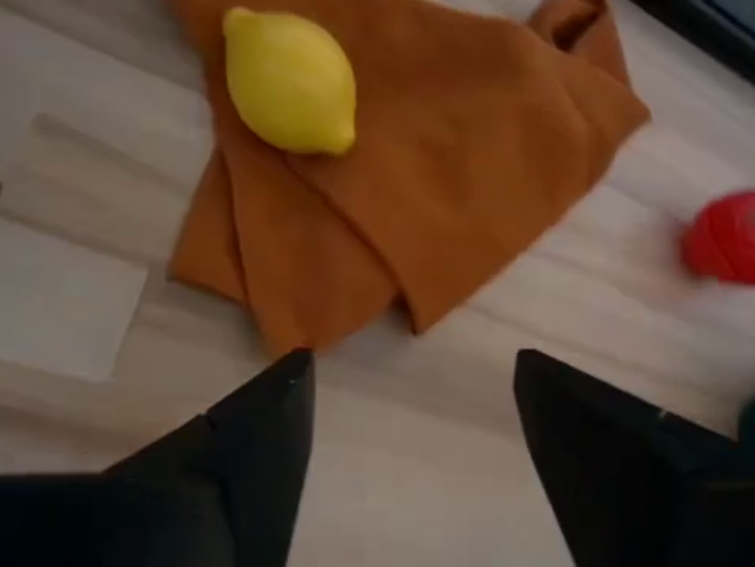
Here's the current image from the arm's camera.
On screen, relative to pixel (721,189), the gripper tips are lower.
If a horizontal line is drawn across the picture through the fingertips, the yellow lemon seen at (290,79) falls above it.
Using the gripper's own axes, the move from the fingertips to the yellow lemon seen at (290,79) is 37 millimeters to the left, 63 millimeters up and 87 millimeters forward.
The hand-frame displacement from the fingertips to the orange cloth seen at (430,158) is 13 millimeters to the right, 35 millimeters up and 108 millimeters forward.
